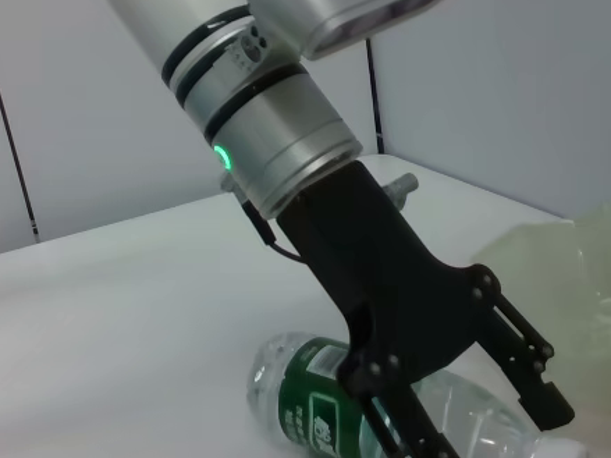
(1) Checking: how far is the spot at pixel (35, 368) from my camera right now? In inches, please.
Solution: 24 inches
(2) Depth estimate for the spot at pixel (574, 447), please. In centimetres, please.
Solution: 37 centimetres
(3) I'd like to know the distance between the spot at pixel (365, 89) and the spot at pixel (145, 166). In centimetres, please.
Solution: 27 centimetres
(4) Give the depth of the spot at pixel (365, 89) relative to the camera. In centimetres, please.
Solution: 97 centimetres
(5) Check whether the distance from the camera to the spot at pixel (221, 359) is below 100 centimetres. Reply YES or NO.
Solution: YES
